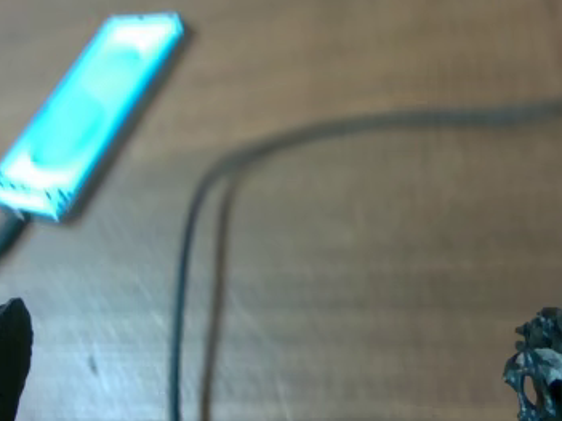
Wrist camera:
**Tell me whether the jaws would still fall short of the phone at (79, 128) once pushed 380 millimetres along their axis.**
No.

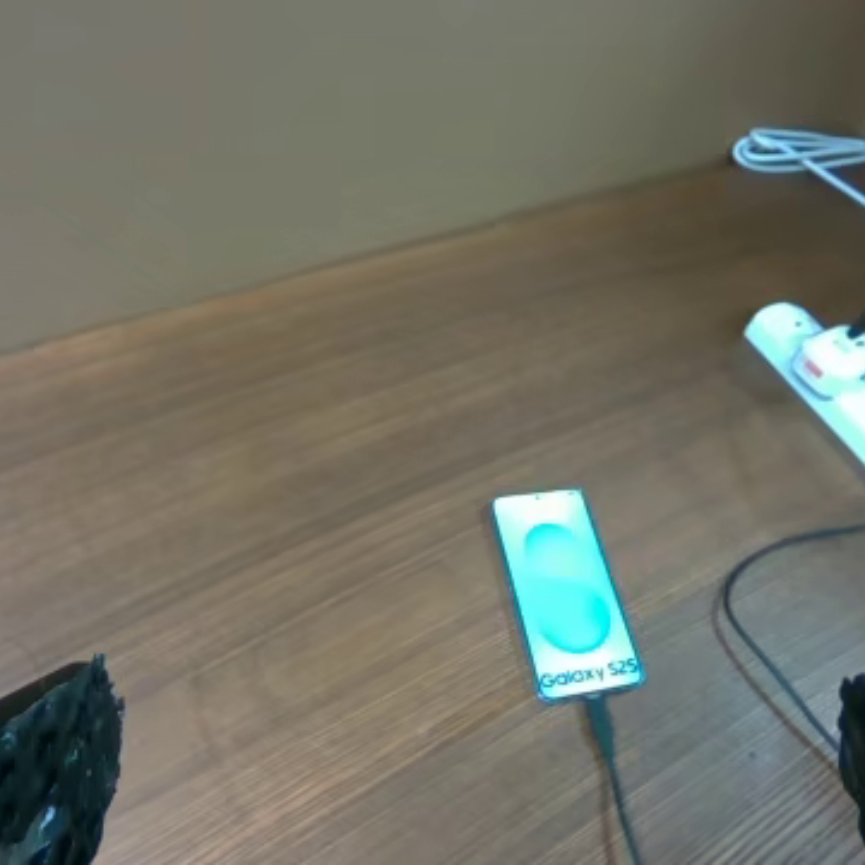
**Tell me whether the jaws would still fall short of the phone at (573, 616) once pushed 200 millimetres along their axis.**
Yes.

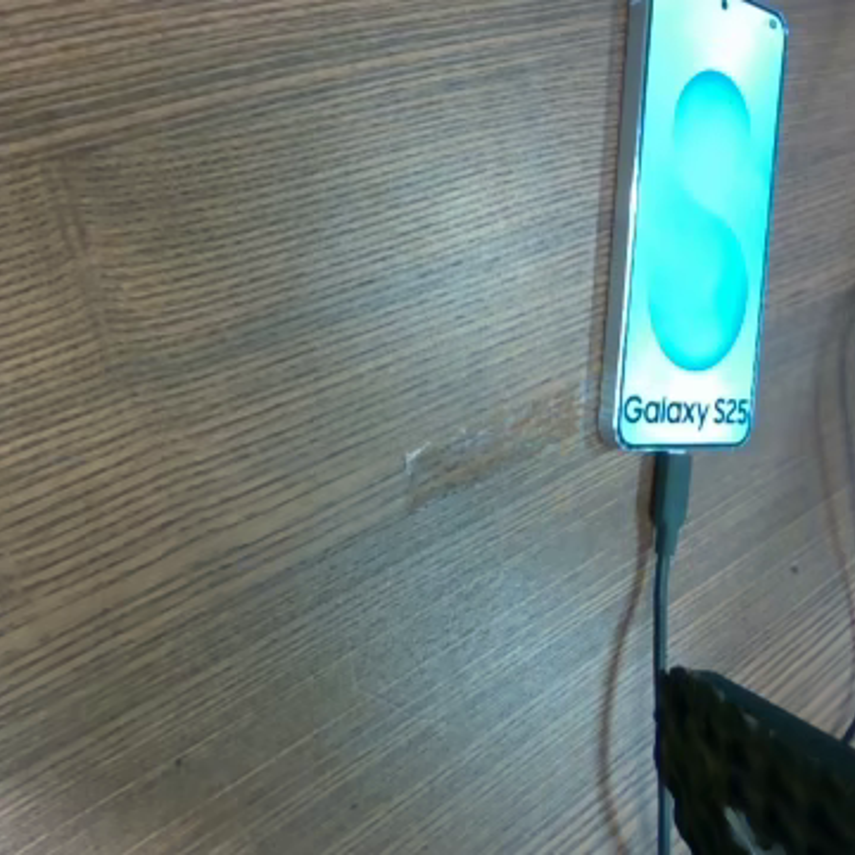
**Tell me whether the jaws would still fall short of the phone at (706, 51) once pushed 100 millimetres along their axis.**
Yes.

